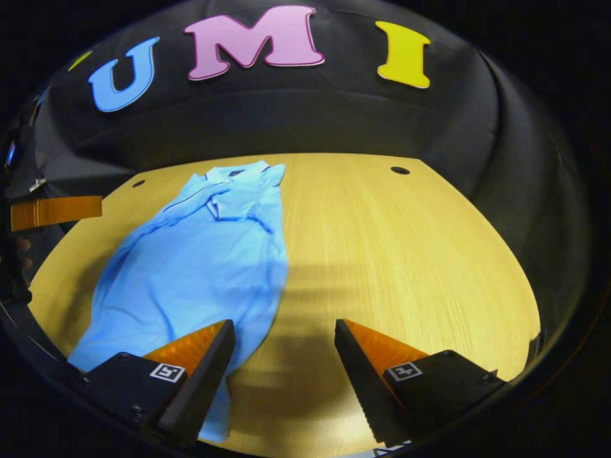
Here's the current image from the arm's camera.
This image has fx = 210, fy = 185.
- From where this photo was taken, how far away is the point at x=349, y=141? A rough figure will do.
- 57 cm
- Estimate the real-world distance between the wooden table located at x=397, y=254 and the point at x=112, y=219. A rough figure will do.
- 64 cm
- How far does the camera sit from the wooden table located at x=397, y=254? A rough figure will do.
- 26 cm
